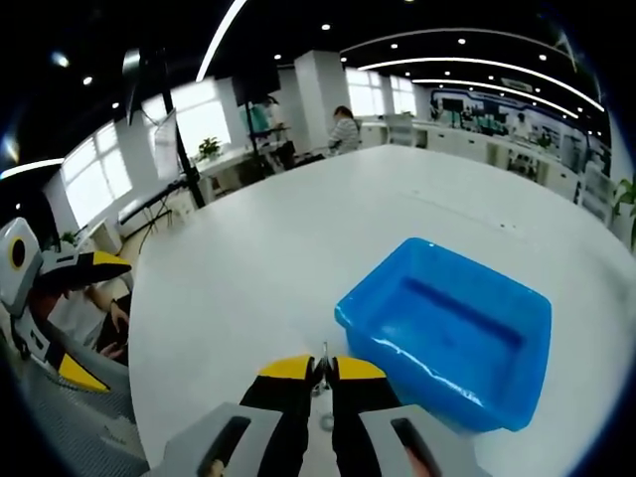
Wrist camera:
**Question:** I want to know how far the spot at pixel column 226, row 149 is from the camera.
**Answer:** around 359.9 centimetres

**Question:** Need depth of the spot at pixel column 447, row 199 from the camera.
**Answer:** around 37.0 centimetres

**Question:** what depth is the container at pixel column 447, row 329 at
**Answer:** around 16.2 centimetres

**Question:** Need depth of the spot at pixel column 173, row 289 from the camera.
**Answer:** around 27.3 centimetres

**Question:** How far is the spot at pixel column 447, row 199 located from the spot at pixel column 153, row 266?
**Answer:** around 63.6 centimetres

